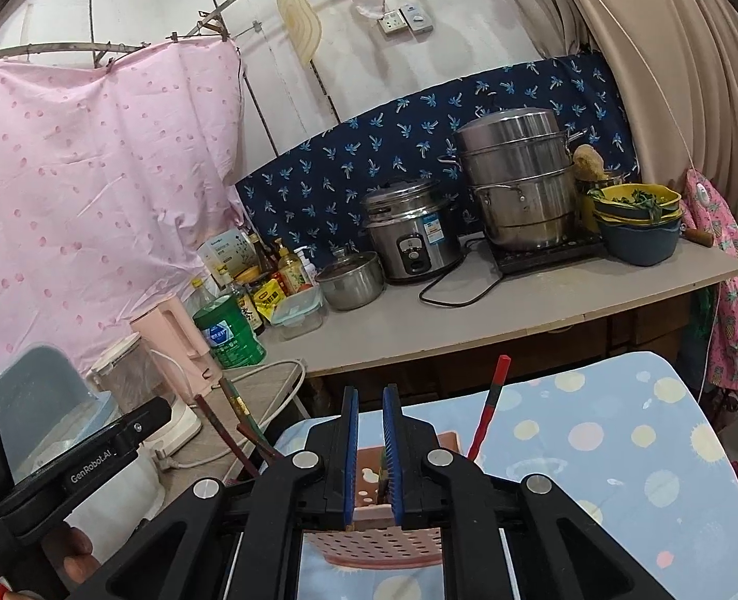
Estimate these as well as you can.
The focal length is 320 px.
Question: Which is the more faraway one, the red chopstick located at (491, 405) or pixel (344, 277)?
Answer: Pixel (344, 277).

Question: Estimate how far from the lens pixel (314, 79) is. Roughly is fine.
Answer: 100 centimetres.

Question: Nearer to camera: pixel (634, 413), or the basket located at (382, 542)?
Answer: The basket located at (382, 542).

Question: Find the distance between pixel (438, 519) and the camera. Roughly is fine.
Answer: 6 centimetres.

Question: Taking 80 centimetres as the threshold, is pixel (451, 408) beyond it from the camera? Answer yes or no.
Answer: No.

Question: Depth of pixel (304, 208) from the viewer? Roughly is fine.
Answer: 115 centimetres.

